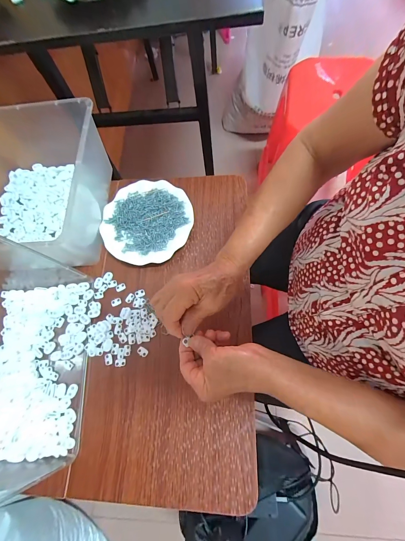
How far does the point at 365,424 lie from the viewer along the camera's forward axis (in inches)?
9.42

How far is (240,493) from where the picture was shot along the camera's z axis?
1.186 ft

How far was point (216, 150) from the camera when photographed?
124.8 centimetres

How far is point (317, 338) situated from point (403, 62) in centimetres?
28.6

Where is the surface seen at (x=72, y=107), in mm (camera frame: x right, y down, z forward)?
(-252, -314, 482)

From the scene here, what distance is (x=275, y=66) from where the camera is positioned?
0.857 metres

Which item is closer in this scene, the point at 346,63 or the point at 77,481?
the point at 77,481

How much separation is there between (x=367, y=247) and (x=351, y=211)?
0.146ft

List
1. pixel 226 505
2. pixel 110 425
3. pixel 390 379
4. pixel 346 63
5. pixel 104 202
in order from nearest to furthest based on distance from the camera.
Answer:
pixel 390 379, pixel 226 505, pixel 110 425, pixel 104 202, pixel 346 63

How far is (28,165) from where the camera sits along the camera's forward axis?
25.17 inches

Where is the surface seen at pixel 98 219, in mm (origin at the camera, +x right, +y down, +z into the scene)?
(-216, -106, 517)

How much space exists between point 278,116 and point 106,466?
39.96 inches

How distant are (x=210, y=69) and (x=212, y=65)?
0.018m

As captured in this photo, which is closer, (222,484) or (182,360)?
(182,360)

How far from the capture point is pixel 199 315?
30.6cm

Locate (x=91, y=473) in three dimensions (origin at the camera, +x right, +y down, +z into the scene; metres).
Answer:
(-0.172, 0.316, 0.388)

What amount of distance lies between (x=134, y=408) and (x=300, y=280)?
33.8cm

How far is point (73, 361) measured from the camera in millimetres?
435

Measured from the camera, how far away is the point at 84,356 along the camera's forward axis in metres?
0.436

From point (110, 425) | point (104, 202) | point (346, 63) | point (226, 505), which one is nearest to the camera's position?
point (226, 505)

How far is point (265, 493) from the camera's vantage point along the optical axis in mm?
475

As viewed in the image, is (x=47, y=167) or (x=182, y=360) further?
(x=47, y=167)

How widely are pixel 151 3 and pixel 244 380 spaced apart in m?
0.662
